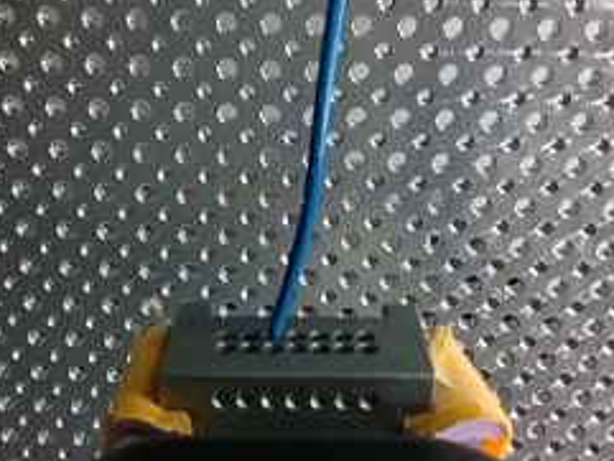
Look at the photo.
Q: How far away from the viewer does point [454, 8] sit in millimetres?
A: 335 mm
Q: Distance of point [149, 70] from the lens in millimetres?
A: 348 mm
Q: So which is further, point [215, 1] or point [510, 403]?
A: Point [510, 403]
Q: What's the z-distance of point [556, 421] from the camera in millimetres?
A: 399 mm
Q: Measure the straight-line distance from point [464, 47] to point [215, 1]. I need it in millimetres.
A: 111 mm
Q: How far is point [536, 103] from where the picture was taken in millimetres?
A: 347 mm
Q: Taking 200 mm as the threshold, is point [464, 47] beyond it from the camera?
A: Yes
